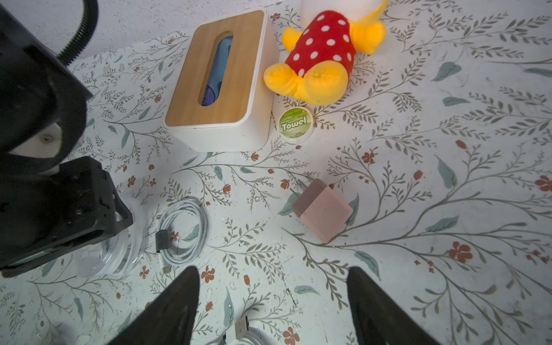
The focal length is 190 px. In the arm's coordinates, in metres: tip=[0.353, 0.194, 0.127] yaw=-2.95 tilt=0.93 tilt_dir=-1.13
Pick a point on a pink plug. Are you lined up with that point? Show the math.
Pink plug: pixel (320, 209)
Where the gripper would land if lowered vertically: (309, 271)
Offset right in the image ≈ 0.018 m
Offset up in the image ≈ 0.051 m
Image right, in the arm's axes = (cos(yaw), sin(yaw)) = (cos(-2.95), sin(-2.95)) = (-0.982, -0.190)
Image up, in the arm's axes = (-sin(yaw), cos(yaw)) = (0.190, -0.982)
Move = offset right × image right + offset up × image up = 0.018 × (-0.982, -0.190) + 0.051 × (0.190, -0.982) = (-0.008, -0.054) m
Goal = tip + move = (0.353, 0.194) + (-0.008, -0.054) = (0.345, 0.140) m
Distance to move = √((-0.008)² + (-0.054)²) = 0.055 m
Lined up (within 0.02 m)? 0.055 ≥ 0.02, so no
